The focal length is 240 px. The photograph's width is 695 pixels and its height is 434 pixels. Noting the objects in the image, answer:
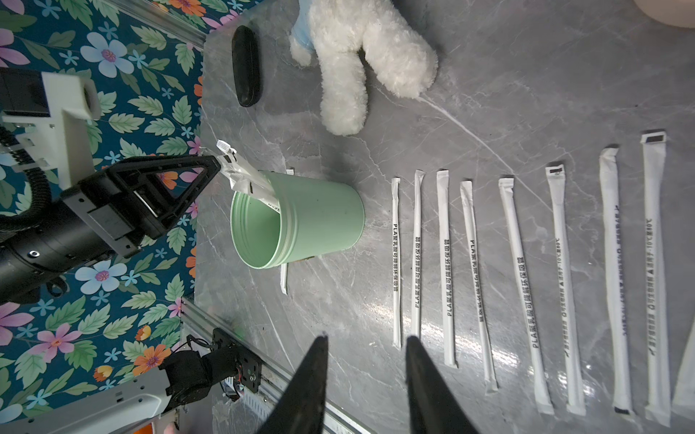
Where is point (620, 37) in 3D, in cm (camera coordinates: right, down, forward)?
(24.2, -15.1, 22.5)

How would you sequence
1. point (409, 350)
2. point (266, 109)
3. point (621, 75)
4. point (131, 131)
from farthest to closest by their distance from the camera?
1. point (131, 131)
2. point (266, 109)
3. point (621, 75)
4. point (409, 350)

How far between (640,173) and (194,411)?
1.052 meters

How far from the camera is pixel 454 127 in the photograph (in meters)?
0.307

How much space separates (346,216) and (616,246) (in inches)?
11.19

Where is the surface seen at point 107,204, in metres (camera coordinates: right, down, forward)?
(-0.203, -0.005, 0.197)

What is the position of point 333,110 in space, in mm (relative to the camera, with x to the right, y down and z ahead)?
(-35, -135, 350)

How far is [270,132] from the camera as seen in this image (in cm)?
51.6

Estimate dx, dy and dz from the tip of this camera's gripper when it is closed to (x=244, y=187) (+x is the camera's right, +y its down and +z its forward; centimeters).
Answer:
(-9.9, -7.0, 11.4)

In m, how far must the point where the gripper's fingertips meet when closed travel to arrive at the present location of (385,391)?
0.335

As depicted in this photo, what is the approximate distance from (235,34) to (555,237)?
66.1 centimetres

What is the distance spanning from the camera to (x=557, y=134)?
0.251 meters

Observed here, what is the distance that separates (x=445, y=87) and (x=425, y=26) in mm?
87

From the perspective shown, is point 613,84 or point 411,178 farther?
point 411,178

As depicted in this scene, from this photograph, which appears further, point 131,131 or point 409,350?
point 131,131

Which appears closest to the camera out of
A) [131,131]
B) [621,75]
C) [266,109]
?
[621,75]

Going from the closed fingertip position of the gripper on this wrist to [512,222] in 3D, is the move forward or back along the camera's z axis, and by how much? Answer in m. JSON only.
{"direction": "forward", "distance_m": 0.175}

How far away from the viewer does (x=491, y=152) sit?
0.934ft

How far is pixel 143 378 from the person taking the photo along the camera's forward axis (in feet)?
1.462

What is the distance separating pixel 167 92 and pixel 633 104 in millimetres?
930

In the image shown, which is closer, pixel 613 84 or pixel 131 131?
pixel 613 84

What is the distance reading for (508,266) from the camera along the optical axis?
27.5 centimetres

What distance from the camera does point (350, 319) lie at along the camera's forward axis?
0.399 metres

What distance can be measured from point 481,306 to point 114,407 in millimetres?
584

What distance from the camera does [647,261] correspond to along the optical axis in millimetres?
215

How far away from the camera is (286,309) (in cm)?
48.9

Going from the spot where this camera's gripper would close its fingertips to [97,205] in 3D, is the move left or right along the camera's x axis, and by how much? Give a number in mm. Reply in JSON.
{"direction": "left", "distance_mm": 214}
